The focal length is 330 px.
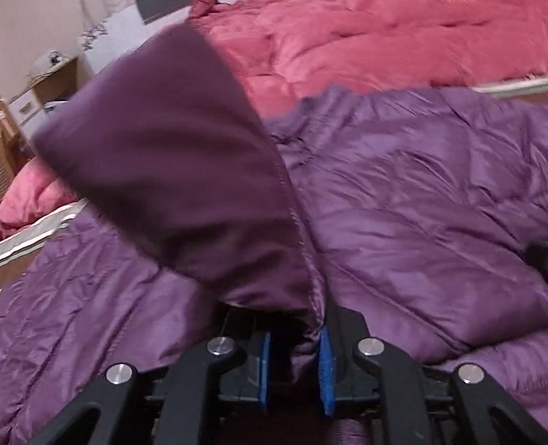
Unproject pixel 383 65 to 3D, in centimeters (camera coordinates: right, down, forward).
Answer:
(15.9, -23.0, 42.2)

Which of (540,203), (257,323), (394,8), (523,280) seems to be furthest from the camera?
(394,8)

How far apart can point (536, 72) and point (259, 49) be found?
0.552 m

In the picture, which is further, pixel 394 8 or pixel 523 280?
pixel 394 8

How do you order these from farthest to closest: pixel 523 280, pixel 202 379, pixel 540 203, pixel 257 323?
1. pixel 540 203
2. pixel 523 280
3. pixel 257 323
4. pixel 202 379

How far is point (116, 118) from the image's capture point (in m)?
0.065

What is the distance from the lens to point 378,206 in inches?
6.97

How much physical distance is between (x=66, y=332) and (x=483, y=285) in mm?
229

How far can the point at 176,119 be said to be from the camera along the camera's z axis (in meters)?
0.074

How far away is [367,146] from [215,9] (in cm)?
182.0

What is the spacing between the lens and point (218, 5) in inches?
62.93

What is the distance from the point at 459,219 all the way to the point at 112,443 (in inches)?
6.75

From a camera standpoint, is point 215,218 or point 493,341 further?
point 493,341

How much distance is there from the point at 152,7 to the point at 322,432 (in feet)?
7.763

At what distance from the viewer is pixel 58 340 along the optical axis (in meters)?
0.166

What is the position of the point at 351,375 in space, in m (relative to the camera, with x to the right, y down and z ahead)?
(0.018, 0.036, 0.069)

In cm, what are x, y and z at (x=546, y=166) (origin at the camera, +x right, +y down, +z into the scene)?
(17.2, -3.3, 15.2)

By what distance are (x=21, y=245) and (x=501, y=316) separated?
50.7 centimetres

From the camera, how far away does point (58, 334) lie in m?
0.169

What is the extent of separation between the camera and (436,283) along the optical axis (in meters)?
0.122

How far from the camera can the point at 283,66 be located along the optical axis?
1.897 feet

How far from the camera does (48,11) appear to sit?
5.481 feet

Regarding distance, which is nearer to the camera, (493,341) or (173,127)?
(173,127)
